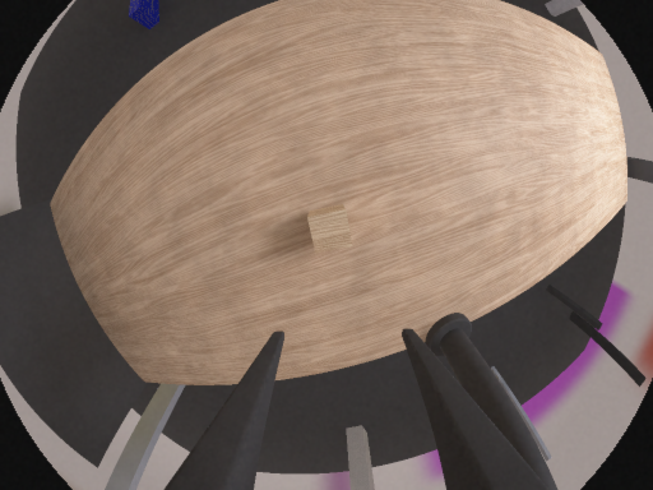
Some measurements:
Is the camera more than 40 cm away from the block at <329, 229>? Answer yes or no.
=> No.
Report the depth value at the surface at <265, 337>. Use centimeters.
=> About 33.1 cm.
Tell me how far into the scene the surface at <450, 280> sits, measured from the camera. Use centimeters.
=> About 30.1 cm.
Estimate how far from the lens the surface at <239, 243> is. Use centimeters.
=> About 27.9 cm.
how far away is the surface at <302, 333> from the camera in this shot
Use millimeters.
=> About 327 mm.
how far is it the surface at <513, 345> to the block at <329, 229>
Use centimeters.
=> About 239.0 cm.
